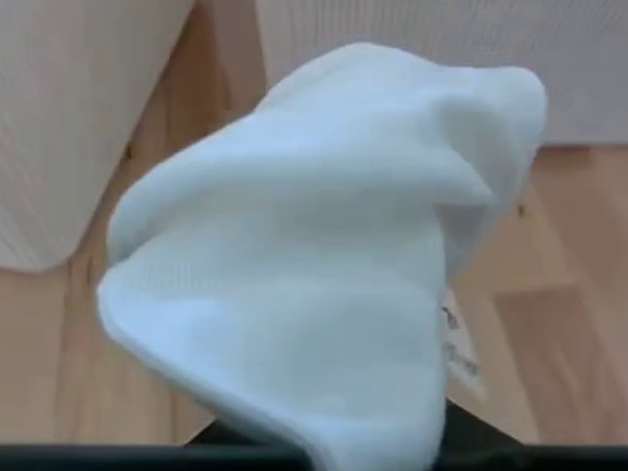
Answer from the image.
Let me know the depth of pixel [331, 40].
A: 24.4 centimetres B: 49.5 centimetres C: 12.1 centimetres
A
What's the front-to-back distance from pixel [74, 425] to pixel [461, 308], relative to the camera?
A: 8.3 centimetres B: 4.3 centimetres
B
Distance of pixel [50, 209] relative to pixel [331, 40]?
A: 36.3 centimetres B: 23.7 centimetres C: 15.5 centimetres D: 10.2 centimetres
C
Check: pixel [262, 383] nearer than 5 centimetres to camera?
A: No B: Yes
A
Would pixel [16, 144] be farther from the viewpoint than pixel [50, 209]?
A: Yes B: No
B
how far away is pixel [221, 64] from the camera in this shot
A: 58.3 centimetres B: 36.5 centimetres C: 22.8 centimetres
B
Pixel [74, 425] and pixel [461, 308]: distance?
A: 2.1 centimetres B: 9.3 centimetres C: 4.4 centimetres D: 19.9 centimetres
D
